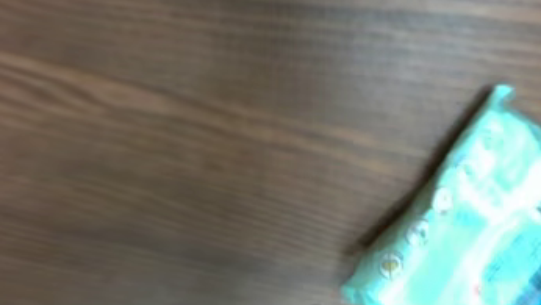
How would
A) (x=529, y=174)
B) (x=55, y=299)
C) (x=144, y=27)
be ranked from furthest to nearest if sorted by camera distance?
(x=55, y=299), (x=144, y=27), (x=529, y=174)

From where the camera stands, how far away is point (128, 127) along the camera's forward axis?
254mm

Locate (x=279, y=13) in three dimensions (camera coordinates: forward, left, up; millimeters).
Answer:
(239, -5, 65)

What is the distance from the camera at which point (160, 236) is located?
0.861 ft

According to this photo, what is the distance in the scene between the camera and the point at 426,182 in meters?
0.246

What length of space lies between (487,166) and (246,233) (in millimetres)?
121

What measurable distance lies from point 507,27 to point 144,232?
0.204 meters

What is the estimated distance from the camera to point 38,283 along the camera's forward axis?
27.2 cm

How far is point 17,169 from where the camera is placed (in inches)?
10.32

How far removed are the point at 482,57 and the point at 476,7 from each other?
2.4 cm

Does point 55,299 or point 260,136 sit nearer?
point 260,136

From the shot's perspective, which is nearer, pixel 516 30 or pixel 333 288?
pixel 516 30

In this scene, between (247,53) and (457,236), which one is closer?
(457,236)

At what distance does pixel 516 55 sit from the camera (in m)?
0.232

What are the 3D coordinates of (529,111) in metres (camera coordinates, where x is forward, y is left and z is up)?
(0.236, -0.129, 0.020)

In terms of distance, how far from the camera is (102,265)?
26.8cm

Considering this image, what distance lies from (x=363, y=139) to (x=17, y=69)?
163 mm

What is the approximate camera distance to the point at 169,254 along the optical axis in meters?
0.264

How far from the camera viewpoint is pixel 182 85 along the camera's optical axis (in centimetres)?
24.8

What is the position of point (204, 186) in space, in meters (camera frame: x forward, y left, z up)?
(0.256, 0.031, -0.017)

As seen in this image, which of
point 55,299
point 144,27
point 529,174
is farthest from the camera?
point 55,299

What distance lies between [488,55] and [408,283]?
0.379 feet

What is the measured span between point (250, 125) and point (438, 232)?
10.1cm
